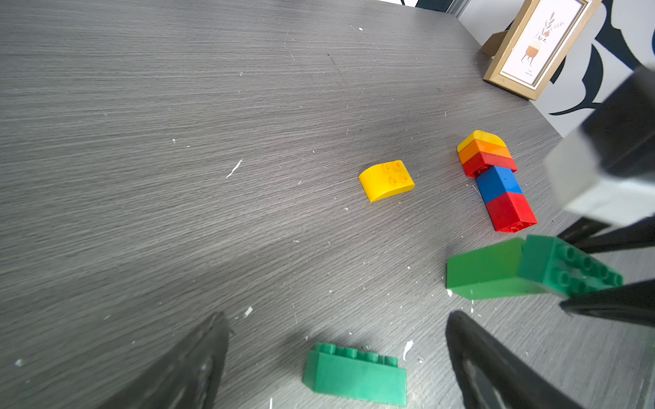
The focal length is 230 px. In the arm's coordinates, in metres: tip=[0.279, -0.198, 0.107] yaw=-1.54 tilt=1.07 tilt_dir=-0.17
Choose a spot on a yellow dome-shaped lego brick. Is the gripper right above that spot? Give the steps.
Yellow dome-shaped lego brick: pixel (385, 179)
Where the gripper would land: (292, 337)
Error right in the picture ≈ 0.083 m
Error up in the picture ≈ 0.137 m
Picture right, in the arm's axes = (cos(yaw), sin(yaw)) = (cos(-1.54), sin(-1.54)) = (0.031, -1.000)
Picture up, in the arm's axes = (-sin(yaw), cos(yaw)) = (1.000, 0.031)
Move = error right × picture right + error up × picture up = 0.083 × (0.031, -1.000) + 0.137 × (1.000, 0.031) = (0.140, -0.079) m
Goal = tip + move = (0.279, -0.198) + (0.140, -0.079) = (0.419, -0.277) m
Distance to move = √(0.140² + (-0.079)²) = 0.161 m
Lined up (within 0.02 m)? 0.161 ≥ 0.02, so no
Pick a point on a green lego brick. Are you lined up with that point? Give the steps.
Green lego brick: pixel (556, 264)
Where the gripper would land: (292, 337)
Error right in the picture ≈ 0.154 m
Error up in the picture ≈ 0.035 m
Picture right, in the arm's axes = (cos(yaw), sin(yaw)) = (cos(-1.54), sin(-1.54)) = (0.031, -1.000)
Picture up, in the arm's axes = (-sin(yaw), cos(yaw)) = (1.000, 0.031)
Move = error right × picture right + error up × picture up = 0.154 × (0.031, -1.000) + 0.035 × (1.000, 0.031) = (0.040, -0.153) m
Goal = tip + move = (0.279, -0.198) + (0.040, -0.153) = (0.319, -0.351) m
Distance to move = √(0.040² + (-0.153)²) = 0.158 m
Lined up (within 0.02 m)? 0.158 ≥ 0.02, so no
